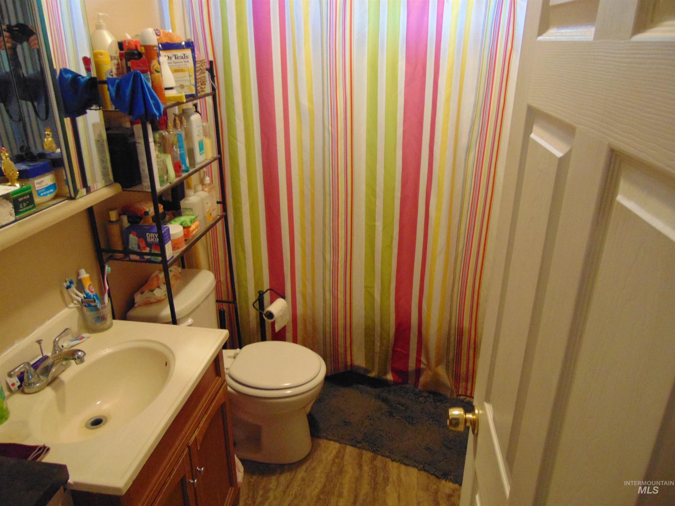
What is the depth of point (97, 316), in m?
1.566
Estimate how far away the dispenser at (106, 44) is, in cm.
147.7
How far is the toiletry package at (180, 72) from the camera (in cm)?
175.8
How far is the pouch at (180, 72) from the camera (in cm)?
175.8
